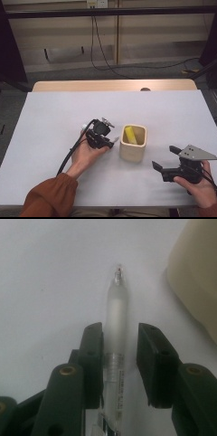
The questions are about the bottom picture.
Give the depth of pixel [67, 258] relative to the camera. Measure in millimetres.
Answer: Approx. 124 mm
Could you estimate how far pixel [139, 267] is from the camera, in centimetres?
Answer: Approx. 12.6 cm
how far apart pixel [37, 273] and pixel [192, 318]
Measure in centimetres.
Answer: Approx. 9.8 cm
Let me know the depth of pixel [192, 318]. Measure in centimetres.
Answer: Approx. 12.0 cm
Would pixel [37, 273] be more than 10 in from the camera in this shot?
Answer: No
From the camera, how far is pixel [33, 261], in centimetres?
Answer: Approx. 12.1 cm
